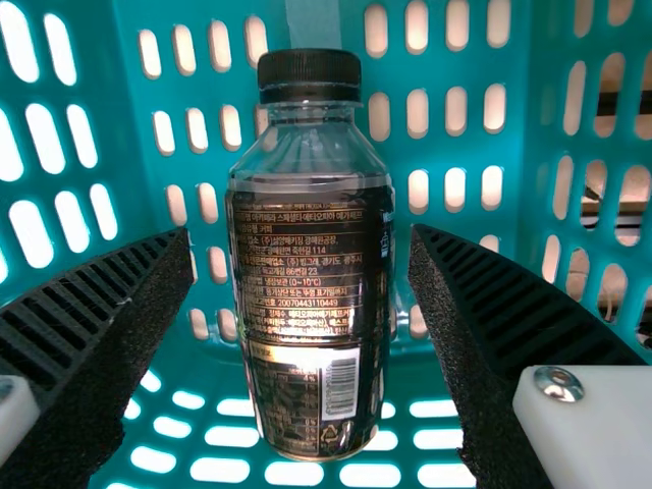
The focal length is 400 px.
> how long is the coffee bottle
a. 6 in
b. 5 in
a
